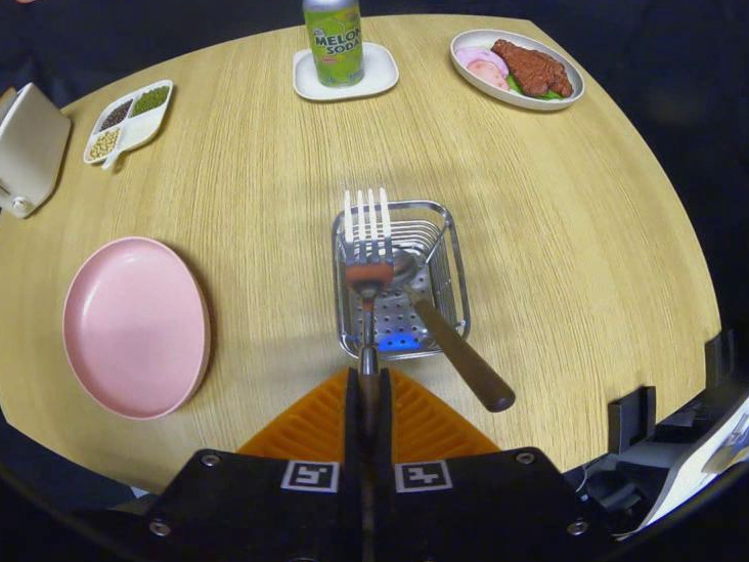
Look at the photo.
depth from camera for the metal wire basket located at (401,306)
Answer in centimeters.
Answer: Estimated at 26.8 cm.
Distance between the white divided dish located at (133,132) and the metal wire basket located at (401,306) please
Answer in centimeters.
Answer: I get 46.3 cm.
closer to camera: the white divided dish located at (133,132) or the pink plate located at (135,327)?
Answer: The closer one is the pink plate.
